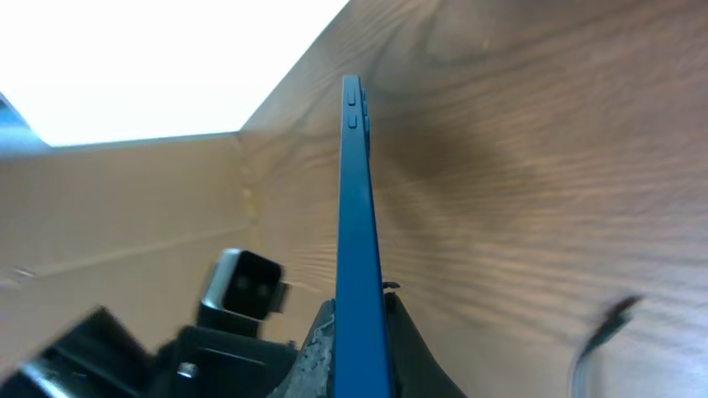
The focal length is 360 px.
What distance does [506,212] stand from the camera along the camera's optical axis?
274mm

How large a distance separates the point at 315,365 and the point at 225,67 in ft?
1.790

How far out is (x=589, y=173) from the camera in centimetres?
21.9

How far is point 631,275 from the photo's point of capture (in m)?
0.210

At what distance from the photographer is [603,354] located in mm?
231

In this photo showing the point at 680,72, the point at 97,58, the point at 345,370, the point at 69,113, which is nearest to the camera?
the point at 345,370

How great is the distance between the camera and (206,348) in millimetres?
181

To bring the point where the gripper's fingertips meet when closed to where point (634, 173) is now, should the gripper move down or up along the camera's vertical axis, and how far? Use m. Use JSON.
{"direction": "up", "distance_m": 0.048}

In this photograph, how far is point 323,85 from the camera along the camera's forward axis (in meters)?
0.468

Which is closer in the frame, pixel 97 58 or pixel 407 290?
pixel 407 290

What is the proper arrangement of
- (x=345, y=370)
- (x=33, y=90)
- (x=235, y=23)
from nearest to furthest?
(x=345, y=370) < (x=235, y=23) < (x=33, y=90)

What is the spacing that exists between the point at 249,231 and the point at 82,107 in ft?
1.298

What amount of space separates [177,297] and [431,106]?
68.3 centimetres

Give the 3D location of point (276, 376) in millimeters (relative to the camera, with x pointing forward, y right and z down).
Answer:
(164, -34, 82)

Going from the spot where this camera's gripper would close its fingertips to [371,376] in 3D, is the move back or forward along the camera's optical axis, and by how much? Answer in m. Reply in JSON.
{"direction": "back", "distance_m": 0.033}

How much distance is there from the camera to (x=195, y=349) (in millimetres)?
181

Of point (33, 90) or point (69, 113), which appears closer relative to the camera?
point (33, 90)

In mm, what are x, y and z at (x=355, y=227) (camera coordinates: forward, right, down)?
(89, 1, 7)

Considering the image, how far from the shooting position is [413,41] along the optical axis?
1.060 feet

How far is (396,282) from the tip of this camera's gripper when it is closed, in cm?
32.5

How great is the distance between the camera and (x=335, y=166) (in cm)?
47.6

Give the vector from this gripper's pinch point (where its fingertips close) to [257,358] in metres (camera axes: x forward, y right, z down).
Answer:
(0.077, -0.045, 0.043)

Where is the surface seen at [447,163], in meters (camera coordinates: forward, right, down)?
(0.314, 0.085, -0.030)

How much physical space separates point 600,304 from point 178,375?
25.1 centimetres

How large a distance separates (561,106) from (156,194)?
753mm

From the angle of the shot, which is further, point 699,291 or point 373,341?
point 699,291

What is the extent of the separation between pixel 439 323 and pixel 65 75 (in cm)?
57.4
